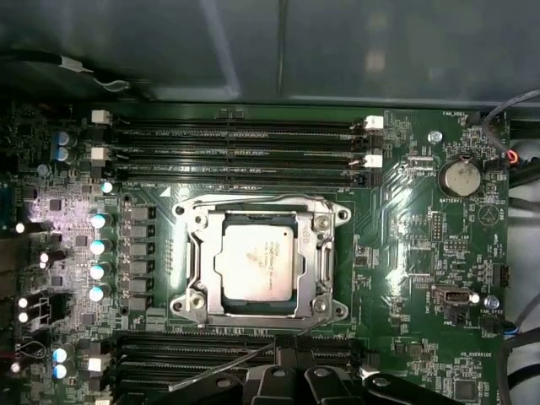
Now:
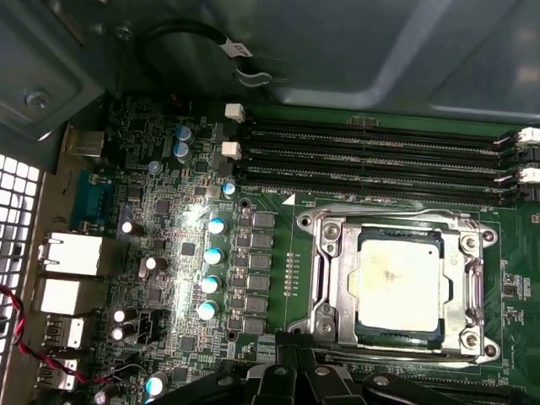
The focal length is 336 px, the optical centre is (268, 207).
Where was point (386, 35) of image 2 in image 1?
[201, 50]
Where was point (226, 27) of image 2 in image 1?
[56, 50]
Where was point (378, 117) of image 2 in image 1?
[245, 108]
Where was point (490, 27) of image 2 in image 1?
[279, 44]
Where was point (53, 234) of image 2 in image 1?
out of view
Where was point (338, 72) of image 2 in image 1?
[187, 76]
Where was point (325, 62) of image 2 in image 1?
[168, 70]
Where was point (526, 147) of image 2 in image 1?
[369, 134]
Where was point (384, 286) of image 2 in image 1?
[246, 264]
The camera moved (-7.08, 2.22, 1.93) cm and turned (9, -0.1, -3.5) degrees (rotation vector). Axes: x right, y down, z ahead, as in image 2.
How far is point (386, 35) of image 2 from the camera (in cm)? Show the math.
Match in image 1: (201, 50)
Lens distortion: small
Corrected for the turn = (201, 50) rotated by (-9, 0.1, 3.5) degrees = (213, 107)
Parallax in x = 213 - 386 = -173 px
Pixels from centre = 213 - 268 = -55 px
Depth = (focal length * move right - pixels from centre * move ahead) / parallax = (336 * (-7.08) - (-55) * 1.93) / (-173) = (-2378.88 - (-106.15)) / (-173) = -2272.73 / (-173) = 13.1 cm
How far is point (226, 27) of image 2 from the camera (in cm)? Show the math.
Match in image 1: (56, 50)
Lens distortion: small
Corrected for the turn = (56, 50) rotated by (-9, 0.1, 3.5) degrees = (77, 99)
Parallax in x = 77 - 226 = -149 px
Pixels from centre = 77 - 268 = -191 px
Depth = (focal length * move right - pixels from centre * move ahead) / parallax = (336 * (-7.08) - (-191) * 1.93) / (-149) = (-2378.88 - (-368.63)) / (-149) = -2010.25 / (-149) = 13.5 cm
